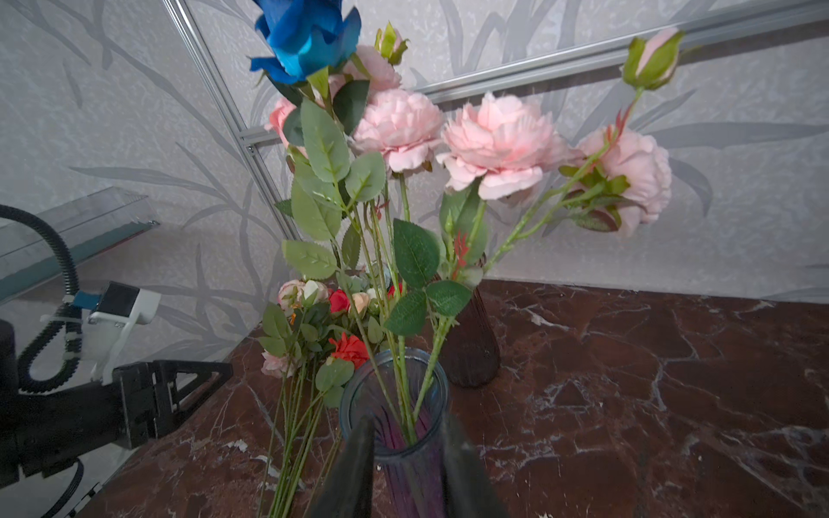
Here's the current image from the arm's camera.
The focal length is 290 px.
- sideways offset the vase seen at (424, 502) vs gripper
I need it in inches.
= 0.9 to the right
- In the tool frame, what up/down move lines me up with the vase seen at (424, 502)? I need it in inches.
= 9.4 down
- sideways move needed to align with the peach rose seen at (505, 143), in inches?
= 2.2 to the right
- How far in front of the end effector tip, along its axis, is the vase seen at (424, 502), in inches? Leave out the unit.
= 3.7
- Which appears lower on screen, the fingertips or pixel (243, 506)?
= pixel (243, 506)
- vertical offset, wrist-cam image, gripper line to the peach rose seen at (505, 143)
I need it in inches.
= 2.8 up
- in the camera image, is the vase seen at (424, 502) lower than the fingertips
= yes
